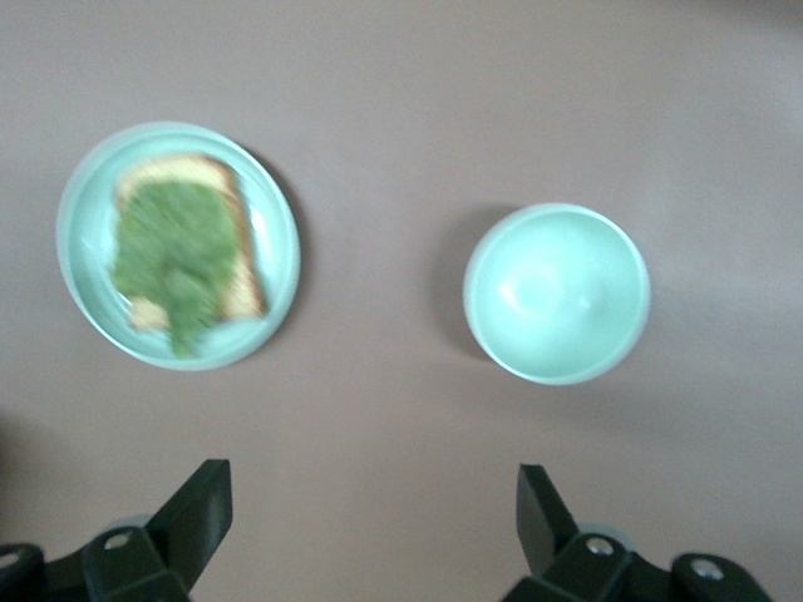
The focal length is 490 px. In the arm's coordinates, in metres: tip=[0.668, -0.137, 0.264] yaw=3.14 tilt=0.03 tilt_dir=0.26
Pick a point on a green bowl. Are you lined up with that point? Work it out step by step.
Green bowl: pixel (556, 287)
Going straight down, the gripper lands at: (402, 348)
Offset right in the image ≈ 0.130 m
Offset up in the image ≈ 0.051 m
Image right, in the arm's axes = (cos(yaw), sin(yaw)) = (cos(3.14), sin(3.14)) = (-1.000, 0.002)
Image up, in the arm's axes = (-sin(yaw), cos(yaw)) = (-0.002, -1.000)
Move = offset right · image right + offset up · image up = 0.130 · (-1.000, 0.002) + 0.051 · (-0.002, -1.000) = (-0.130, -0.051) m
Target = tip + move = (0.668, -0.137) + (-0.130, -0.051) = (0.538, -0.188) m
Length of the move = √((-0.130)² + (-0.051)²) = 0.140 m
Lined up (within 0.02 m)? 0.140 ≥ 0.02, so no
